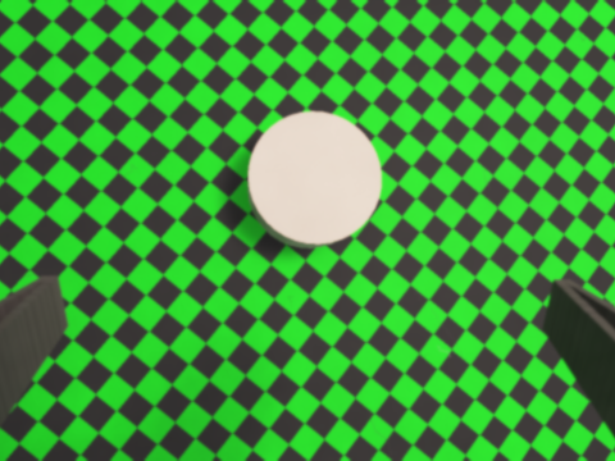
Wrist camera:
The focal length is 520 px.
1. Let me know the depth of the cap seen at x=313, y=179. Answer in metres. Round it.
0.20 m.
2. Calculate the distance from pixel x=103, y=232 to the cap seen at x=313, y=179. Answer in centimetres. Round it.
9 cm.
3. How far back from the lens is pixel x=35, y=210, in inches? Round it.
8 in.
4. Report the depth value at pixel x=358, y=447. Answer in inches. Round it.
8 in.
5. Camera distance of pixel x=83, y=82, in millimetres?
216 mm.
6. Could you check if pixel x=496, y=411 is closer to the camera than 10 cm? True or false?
False.
